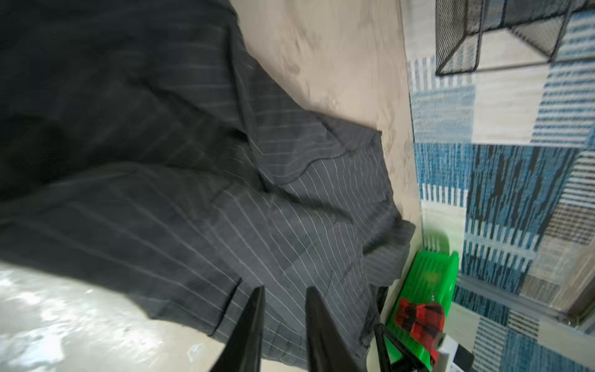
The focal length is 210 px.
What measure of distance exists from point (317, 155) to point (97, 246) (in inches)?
7.50

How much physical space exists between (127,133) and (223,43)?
8.6 cm

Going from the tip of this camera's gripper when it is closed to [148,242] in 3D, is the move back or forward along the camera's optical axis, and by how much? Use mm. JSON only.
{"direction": "forward", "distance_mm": 29}

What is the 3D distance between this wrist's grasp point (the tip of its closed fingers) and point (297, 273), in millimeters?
163

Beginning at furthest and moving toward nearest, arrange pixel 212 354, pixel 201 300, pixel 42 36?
pixel 212 354 → pixel 201 300 → pixel 42 36

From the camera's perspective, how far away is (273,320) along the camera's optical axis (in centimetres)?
24.9

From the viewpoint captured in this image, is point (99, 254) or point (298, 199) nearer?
point (99, 254)

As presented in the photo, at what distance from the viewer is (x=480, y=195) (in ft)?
1.733

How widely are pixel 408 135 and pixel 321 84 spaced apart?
0.324 m

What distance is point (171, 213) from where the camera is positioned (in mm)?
125

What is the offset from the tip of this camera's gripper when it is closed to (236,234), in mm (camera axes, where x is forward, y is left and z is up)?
(64, 37, 12)

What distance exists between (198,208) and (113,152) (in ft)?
0.180

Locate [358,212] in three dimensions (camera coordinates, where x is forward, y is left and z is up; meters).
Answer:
(0.366, -0.128, -0.054)

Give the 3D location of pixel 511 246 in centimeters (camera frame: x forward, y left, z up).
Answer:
(56.7, -61.9, -17.0)

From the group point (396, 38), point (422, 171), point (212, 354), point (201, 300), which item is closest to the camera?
point (201, 300)

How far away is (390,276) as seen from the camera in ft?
1.561

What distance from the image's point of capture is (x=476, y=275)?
0.725 m

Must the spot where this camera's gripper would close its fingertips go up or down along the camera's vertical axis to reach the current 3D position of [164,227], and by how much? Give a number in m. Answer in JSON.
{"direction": "up", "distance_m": 0.024}

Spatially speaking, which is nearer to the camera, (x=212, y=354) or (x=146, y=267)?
(x=146, y=267)

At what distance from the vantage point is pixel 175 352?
0.614ft

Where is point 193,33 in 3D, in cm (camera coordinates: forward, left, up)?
(13.6, 6.0, 8.9)

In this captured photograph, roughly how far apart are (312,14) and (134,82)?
19.8 cm

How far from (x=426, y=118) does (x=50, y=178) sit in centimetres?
59.8

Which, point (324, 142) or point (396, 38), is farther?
point (396, 38)

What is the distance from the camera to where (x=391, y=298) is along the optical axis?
0.593 m

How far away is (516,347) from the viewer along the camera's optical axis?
612 millimetres

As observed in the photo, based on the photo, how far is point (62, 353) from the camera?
136mm
